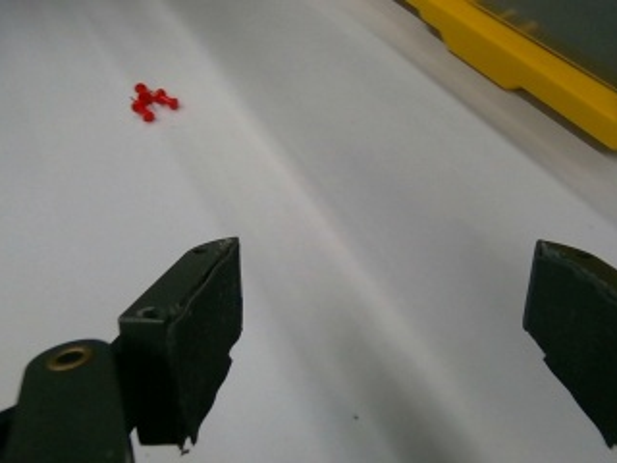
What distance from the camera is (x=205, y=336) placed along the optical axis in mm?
77

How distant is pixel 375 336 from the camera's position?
17.0cm

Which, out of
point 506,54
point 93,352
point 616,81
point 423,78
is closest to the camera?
point 93,352

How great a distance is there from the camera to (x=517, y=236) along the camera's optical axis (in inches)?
7.18

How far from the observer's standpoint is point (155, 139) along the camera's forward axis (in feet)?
0.825

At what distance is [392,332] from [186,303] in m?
0.116

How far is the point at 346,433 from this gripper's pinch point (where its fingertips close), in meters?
0.079

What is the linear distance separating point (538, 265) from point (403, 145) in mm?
143

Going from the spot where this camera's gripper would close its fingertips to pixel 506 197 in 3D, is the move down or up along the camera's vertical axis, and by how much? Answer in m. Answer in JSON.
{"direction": "up", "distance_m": 0.023}

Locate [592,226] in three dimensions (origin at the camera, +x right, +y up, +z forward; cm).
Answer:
(12.9, 0.2, 17.9)

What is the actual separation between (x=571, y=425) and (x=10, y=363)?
0.227 metres

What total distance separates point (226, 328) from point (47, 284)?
16.2 centimetres

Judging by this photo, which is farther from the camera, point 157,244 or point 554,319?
point 157,244

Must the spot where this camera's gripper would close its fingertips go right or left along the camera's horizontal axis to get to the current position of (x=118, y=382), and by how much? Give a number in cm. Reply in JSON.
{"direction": "left", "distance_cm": 4.4}

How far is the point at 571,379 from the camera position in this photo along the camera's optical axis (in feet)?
0.257

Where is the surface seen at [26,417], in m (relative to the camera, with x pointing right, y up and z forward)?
(-0.034, -0.023, 0.054)

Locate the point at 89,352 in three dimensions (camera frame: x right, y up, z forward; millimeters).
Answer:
(-33, -18, 67)

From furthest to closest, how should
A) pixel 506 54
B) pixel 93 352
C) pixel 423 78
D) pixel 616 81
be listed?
pixel 423 78 → pixel 506 54 → pixel 616 81 → pixel 93 352

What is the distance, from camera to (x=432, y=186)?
20.4 cm

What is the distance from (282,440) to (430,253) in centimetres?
9.8

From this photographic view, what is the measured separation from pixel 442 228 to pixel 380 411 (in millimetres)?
85

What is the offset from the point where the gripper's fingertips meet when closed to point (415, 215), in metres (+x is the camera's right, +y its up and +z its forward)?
(0.033, 0.014, 0.086)

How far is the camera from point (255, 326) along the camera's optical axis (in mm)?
180

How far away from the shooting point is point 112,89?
283 millimetres

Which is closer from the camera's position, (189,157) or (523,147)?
(523,147)

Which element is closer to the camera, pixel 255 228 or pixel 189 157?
pixel 255 228

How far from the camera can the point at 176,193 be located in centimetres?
22.7
